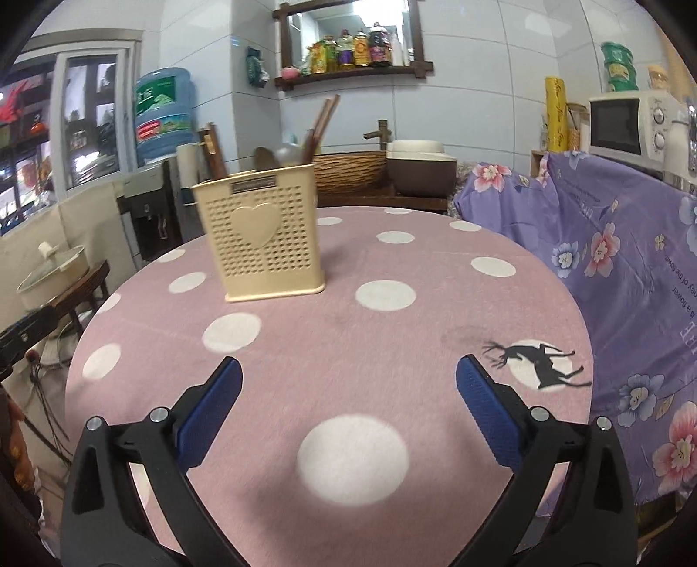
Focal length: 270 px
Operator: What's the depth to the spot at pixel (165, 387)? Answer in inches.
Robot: 7.8 in
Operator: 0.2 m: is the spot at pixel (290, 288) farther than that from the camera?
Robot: yep
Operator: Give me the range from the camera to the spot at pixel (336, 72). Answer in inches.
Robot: 37.6 in
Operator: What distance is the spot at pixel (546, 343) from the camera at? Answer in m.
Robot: 0.212 m
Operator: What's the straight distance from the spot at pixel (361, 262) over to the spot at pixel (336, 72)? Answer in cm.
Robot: 108.4 cm
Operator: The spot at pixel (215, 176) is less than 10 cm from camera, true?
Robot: nope
